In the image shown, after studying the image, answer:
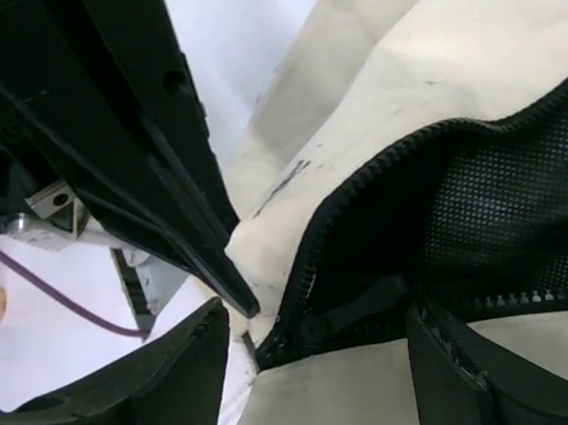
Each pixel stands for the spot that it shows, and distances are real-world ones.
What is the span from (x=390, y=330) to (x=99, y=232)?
15.57 inches

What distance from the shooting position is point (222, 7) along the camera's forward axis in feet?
1.73

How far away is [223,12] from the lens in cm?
52.4

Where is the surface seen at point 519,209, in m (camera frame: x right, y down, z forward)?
(0.104, -0.001, 0.216)

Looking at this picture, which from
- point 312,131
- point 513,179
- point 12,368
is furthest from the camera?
point 12,368

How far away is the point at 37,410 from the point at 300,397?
0.337 feet

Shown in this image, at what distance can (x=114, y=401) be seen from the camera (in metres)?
0.08

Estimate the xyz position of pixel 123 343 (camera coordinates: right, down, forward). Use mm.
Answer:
(-169, 140, 542)

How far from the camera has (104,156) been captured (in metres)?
0.16

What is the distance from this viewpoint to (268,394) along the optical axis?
6.38 inches

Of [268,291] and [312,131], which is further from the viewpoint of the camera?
[312,131]

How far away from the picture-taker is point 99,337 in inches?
22.81

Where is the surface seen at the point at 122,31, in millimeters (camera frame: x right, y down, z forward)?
(-47, -53, 152)

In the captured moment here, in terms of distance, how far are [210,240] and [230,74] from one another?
1.152 ft

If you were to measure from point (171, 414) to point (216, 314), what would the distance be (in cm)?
4.2

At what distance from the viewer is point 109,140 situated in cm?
15.8

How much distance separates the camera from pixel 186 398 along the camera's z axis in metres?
0.10

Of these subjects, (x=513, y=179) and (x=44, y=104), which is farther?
(x=513, y=179)

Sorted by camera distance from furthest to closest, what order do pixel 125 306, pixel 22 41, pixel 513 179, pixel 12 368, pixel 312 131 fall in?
1. pixel 12 368
2. pixel 125 306
3. pixel 312 131
4. pixel 513 179
5. pixel 22 41

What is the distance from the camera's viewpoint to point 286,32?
448 millimetres

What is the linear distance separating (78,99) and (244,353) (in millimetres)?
296

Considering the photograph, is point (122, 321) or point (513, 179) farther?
point (122, 321)

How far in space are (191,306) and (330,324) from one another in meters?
0.32
